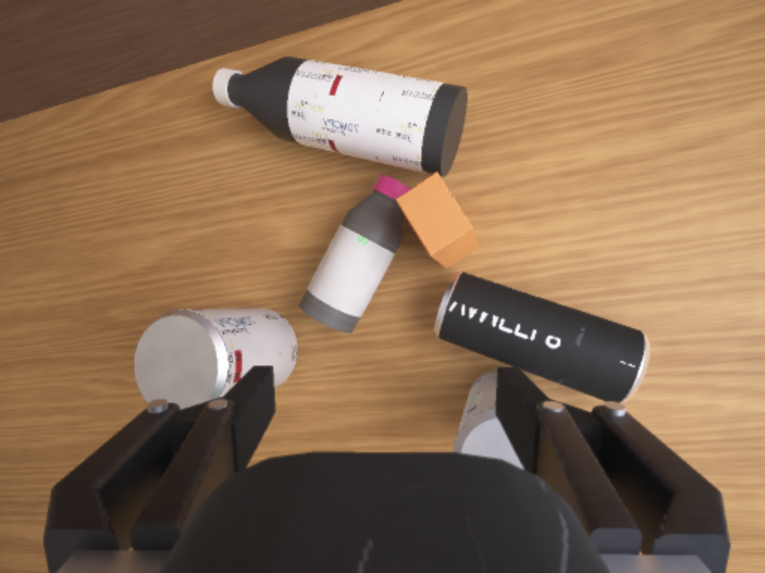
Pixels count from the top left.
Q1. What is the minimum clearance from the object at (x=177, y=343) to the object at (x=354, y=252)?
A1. around 2.8 centimeters

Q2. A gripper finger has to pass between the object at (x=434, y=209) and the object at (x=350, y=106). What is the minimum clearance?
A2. around 1.7 centimeters

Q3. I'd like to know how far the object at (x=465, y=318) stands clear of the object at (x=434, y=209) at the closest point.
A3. around 1.1 centimeters

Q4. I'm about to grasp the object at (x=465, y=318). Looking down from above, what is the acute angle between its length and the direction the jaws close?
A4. around 19 degrees

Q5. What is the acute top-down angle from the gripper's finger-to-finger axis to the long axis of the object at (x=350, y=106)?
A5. around 17 degrees

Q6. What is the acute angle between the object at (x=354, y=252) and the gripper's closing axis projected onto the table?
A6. around 61 degrees

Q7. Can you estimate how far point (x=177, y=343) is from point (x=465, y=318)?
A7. around 19.3 centimeters

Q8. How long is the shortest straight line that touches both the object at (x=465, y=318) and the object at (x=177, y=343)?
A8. around 12.5 centimeters

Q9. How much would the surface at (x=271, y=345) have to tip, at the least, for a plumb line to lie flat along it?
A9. around 0 degrees

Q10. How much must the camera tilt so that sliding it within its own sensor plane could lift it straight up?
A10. around 75 degrees

